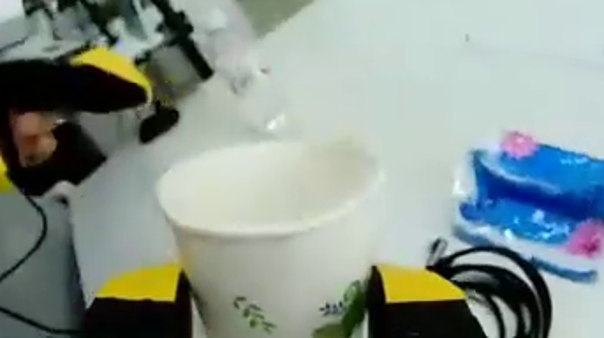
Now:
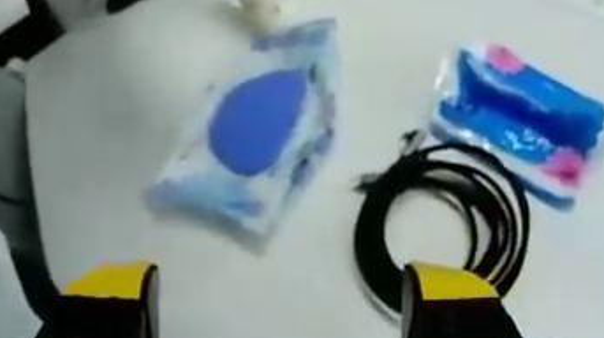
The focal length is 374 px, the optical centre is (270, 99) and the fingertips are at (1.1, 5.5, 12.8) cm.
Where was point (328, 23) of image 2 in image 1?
[346, 143]
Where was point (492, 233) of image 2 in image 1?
[518, 319]
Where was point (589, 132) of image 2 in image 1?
out of view
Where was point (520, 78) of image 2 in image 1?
[535, 160]
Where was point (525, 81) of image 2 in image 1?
[540, 164]
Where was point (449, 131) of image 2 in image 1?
[471, 231]
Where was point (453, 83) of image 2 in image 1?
[471, 185]
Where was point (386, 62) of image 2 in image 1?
[406, 171]
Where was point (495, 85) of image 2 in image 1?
[511, 179]
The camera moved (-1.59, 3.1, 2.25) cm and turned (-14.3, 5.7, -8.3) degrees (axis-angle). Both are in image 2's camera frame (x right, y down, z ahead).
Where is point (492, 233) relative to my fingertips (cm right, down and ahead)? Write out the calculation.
Same point in image 1: (518, 319)
Lens distortion: too large to triangulate
Depth ≈ 18.5 cm
Right of the camera ≈ 13.3 cm
Down from the camera ≈ 8.0 cm
From the fingertips = (right, down, depth) - fingertips = (13.3, 8.0, 18.5) - (1.1, 5.5, 12.8) = (12.2, 2.5, 5.7) cm
Between the fingers? no
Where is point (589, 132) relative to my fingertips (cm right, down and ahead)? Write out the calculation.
Same point in image 1: out of view, so can't triangulate
Depth ≈ 18.1 cm
Right of the camera ≈ 21.3 cm
Down from the camera ≈ 2.2 cm
From the fingertips = (right, down, depth) - fingertips = (21.3, 2.2, 18.1) - (1.1, 5.5, 12.8) = (20.2, -3.3, 5.3) cm
Between the fingers? no
